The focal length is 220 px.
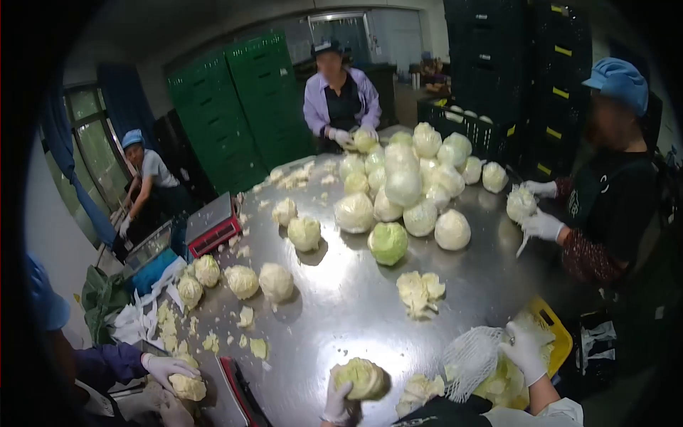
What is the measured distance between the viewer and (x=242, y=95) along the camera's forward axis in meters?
1.89

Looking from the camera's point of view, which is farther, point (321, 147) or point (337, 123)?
point (321, 147)

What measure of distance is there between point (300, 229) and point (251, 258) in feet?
0.99

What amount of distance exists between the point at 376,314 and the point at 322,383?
266 mm

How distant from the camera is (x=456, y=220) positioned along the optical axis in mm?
654

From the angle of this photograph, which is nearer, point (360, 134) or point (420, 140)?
point (420, 140)

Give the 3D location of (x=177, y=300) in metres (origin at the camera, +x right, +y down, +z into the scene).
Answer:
(-0.957, 0.419, 0.758)

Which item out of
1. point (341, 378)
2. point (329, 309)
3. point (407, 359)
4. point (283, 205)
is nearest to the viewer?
point (341, 378)

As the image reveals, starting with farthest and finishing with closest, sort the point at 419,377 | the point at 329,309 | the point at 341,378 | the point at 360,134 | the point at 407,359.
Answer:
the point at 360,134, the point at 329,309, the point at 407,359, the point at 419,377, the point at 341,378

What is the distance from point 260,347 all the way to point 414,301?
51.5 cm

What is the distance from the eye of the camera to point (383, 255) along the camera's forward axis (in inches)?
25.62

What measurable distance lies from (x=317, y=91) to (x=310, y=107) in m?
0.12

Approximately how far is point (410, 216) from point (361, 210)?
0.545 ft

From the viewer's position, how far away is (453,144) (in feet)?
2.91

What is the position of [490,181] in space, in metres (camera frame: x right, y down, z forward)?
(0.583, -0.174, 0.878)

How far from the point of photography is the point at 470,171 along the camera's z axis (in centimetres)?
91.4

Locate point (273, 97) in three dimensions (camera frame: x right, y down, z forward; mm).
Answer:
(-966, -1295, 1943)

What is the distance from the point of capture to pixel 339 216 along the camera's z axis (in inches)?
30.21

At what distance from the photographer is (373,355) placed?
51.1 cm

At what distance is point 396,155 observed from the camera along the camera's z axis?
32.23 inches

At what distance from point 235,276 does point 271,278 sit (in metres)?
0.17

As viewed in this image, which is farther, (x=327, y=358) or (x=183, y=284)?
(x=183, y=284)

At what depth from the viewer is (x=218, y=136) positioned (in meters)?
2.06
